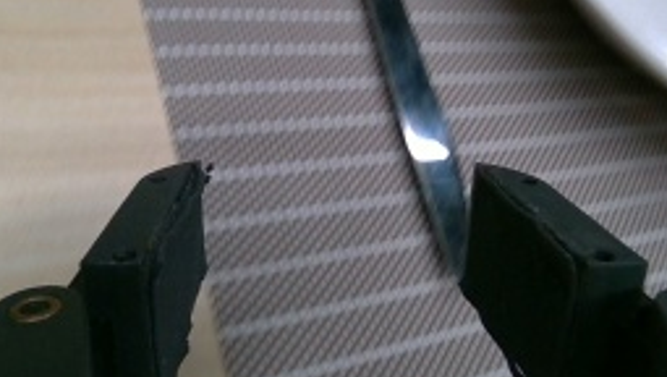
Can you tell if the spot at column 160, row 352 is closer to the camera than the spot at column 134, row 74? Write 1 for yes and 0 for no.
1
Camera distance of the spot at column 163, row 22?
155 mm.
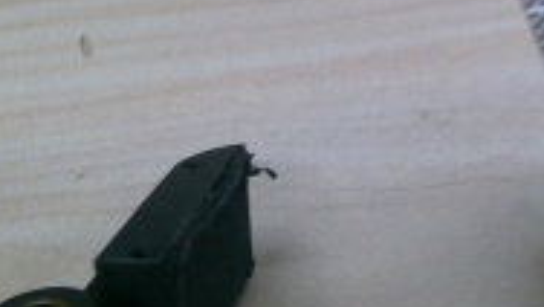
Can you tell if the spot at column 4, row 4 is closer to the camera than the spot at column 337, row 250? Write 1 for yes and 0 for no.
0
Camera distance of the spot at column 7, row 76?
134 mm.
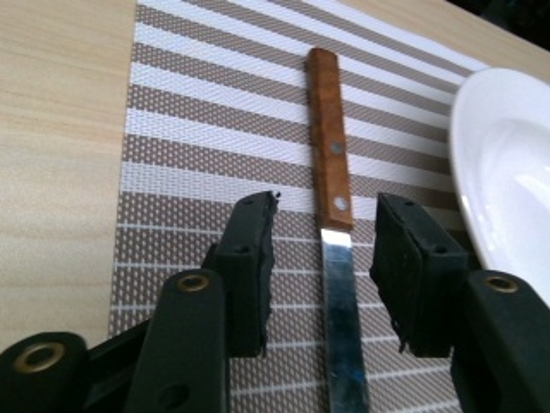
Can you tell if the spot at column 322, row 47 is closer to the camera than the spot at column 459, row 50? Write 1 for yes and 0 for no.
1
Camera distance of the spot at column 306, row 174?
160 mm.
